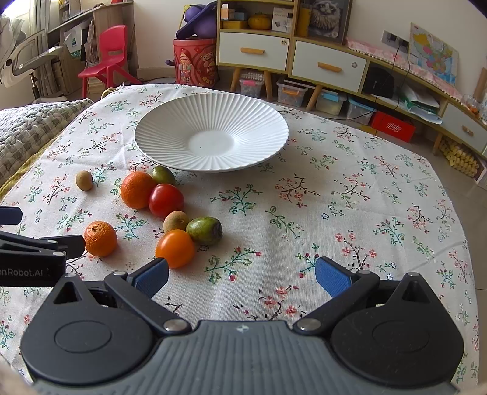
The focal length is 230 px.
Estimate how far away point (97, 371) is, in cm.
3.2
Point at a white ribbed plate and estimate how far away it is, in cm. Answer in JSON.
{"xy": [215, 132], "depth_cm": 33.8}
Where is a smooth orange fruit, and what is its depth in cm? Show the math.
Location: (175, 247)
Opposite edges: (161, 237), (191, 260)
Span in pixels = sqrt((191 - 161)^2 + (260 - 237)^2) = 38 px
True span: about 3.3 cm
Distance from the camera = focal length * true span / span in pixels = 230 * 3.3 / 38 = 20.0 cm
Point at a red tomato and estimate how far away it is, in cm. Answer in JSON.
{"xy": [166, 199], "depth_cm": 22.1}
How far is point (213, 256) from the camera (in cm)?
20.8
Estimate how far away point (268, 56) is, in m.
0.964
